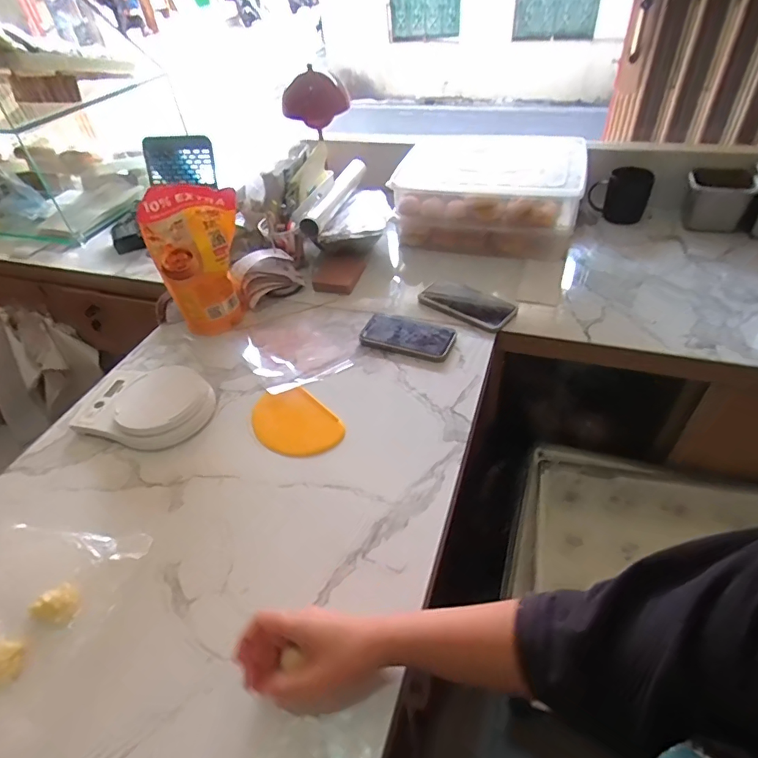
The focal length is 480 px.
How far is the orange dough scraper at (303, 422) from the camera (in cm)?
68.3
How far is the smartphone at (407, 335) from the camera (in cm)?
80.0
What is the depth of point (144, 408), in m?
0.692
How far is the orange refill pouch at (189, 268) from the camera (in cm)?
80.1
